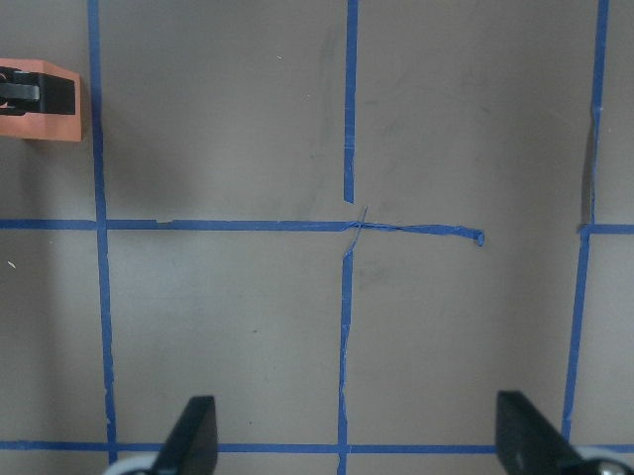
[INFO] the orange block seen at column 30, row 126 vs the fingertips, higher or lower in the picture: higher
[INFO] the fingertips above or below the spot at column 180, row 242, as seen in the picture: below
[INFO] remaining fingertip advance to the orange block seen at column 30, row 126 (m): 0.232
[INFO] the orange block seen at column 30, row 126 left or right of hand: left
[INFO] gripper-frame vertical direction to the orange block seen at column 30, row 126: up
